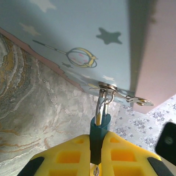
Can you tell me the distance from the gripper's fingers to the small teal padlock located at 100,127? 2 centimeters.
